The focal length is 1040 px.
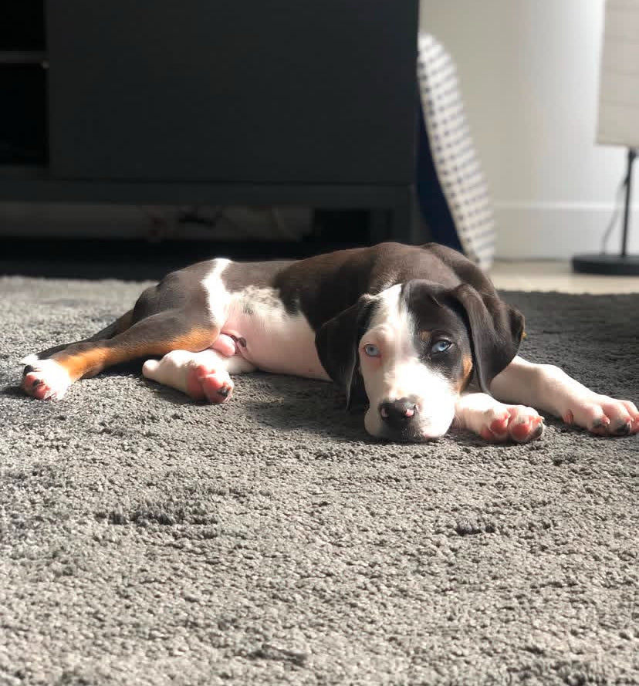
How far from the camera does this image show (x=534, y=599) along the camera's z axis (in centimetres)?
128

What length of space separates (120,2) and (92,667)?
124 inches

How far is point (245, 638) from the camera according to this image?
1.18 metres

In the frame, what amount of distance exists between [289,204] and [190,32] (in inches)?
28.6

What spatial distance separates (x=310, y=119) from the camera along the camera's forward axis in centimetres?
391

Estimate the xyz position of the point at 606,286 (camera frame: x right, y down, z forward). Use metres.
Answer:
(1.12, -0.22, 4.08)

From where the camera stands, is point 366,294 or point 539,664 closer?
point 539,664

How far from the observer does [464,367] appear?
73.3 inches

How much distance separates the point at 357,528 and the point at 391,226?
261cm

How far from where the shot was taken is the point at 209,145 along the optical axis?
3.93 m

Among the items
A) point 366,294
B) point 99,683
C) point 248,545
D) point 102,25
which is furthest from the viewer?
point 102,25

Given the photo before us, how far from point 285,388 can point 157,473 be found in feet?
1.91

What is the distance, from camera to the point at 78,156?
393 centimetres

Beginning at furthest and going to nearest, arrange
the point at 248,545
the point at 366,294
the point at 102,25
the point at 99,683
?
the point at 102,25 → the point at 366,294 → the point at 248,545 → the point at 99,683

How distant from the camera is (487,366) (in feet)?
6.17

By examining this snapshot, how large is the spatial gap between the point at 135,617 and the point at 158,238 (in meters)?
3.77

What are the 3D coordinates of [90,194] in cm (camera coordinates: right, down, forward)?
(-87, -56, 396)

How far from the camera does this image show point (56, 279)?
3.93m

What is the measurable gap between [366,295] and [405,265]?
194 millimetres

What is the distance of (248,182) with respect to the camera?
3967 mm

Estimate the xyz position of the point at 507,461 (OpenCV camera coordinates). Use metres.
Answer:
(0.31, 0.20, 1.75)

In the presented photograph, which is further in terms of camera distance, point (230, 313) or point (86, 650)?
point (230, 313)

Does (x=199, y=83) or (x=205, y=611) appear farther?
(x=199, y=83)
